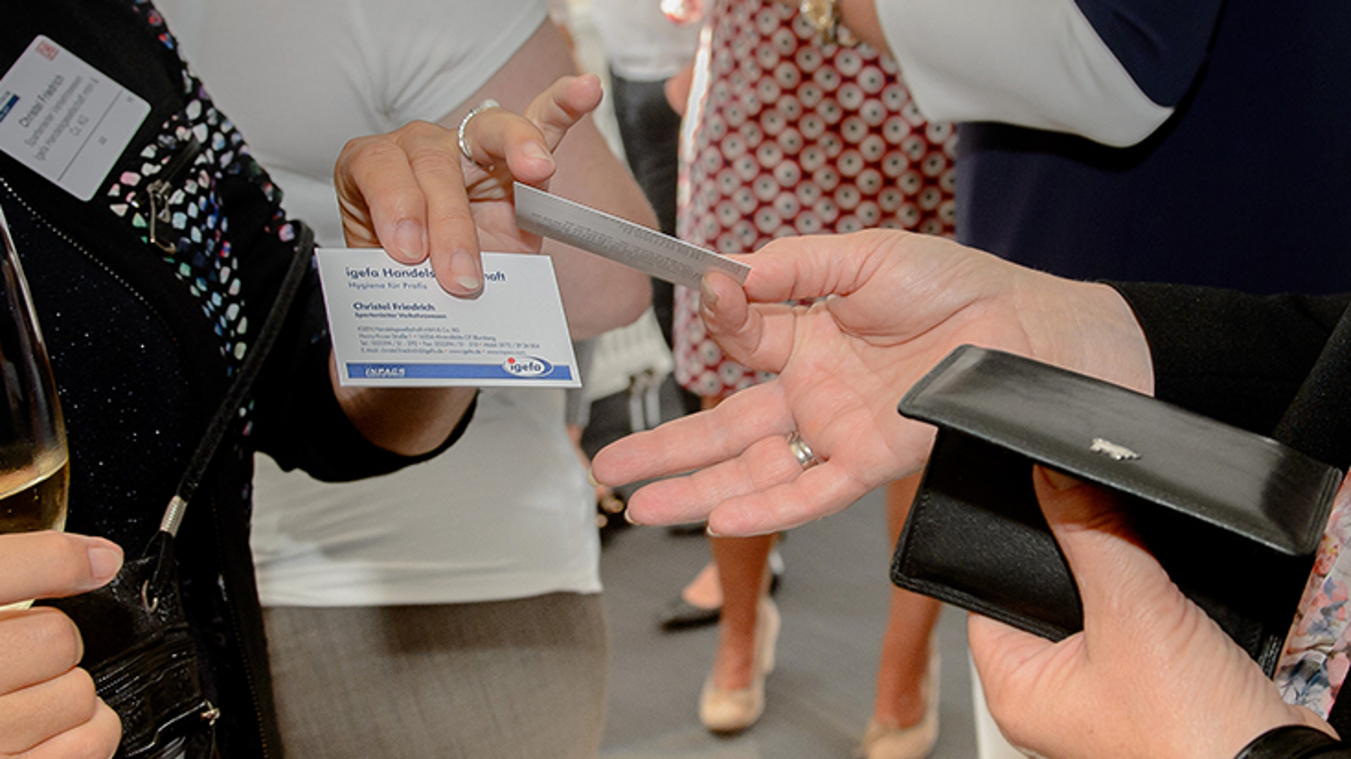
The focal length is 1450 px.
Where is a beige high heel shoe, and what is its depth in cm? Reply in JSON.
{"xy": [743, 697], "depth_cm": 157.0}
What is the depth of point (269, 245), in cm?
75.8
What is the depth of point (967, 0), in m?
0.879
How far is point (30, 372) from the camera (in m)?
0.556
